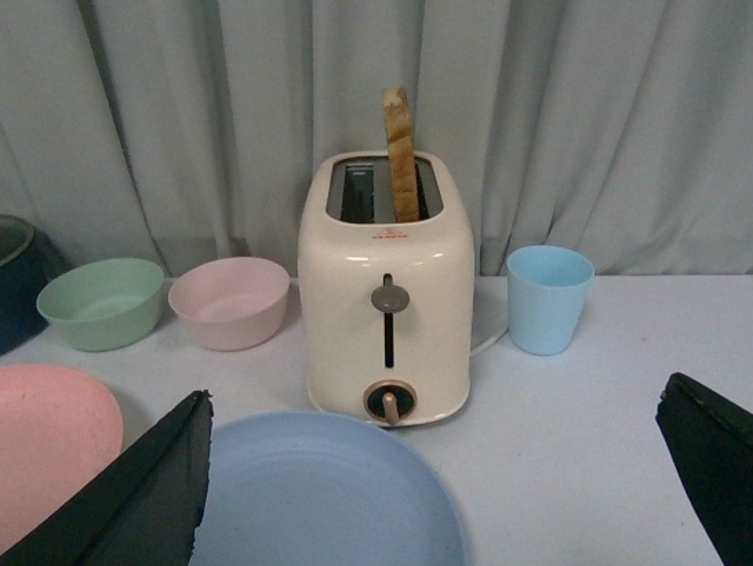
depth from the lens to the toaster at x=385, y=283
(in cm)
Roughly 36.1 centimeters

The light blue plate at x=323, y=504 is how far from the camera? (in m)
Roughly 0.378 meters

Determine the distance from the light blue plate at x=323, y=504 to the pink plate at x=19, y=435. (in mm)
Roughly 258 millimeters

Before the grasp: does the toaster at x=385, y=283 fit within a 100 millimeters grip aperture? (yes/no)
No

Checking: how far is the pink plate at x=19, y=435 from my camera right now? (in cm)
Roughly 43.8 centimeters

